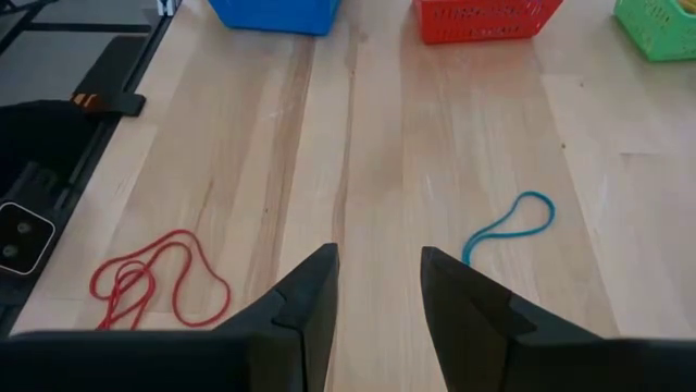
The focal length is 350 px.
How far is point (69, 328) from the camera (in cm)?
24.7
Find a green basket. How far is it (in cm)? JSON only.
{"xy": [658, 23], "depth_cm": 33.6}
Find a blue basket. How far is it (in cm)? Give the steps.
Position in the image: (302, 16)
Opposite edges: (220, 17), (334, 17)
Size in pixels = 334 - 220 = 114 px
Actual size ~ 13.2 cm
Depth = focal length * actual size / size in pixels = 350 * 13.2 / 114 = 40.5 cm
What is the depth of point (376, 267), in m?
0.261
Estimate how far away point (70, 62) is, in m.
1.668
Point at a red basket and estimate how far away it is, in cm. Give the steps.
Position in the image: (455, 21)
Opposite edges: (419, 21), (545, 21)
Size in pixels = 545 - 419 = 126 px
Actual size ~ 13.0 cm
Depth = focal length * actual size / size in pixels = 350 * 13.0 / 126 = 36.1 cm
